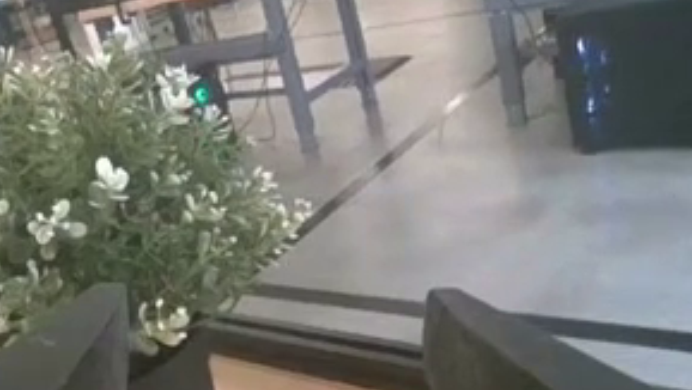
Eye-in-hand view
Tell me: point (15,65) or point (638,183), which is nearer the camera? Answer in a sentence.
Depth-wise, of point (15,65) and point (638,183), the nearer is point (15,65).
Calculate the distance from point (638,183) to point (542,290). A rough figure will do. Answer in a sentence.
The real-world distance between point (638,183) and point (542,290) is approximately 0.6 m.
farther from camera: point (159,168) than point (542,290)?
no
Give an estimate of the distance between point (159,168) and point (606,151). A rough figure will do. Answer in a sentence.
The actual distance between point (159,168) and point (606,151) is close to 2.7 m.
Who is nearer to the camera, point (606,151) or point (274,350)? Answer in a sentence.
Of point (606,151) and point (274,350), nearest the camera position is point (274,350).
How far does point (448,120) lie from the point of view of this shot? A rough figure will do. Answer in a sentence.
Judging by eye, point (448,120) is 3.5 m from the camera.
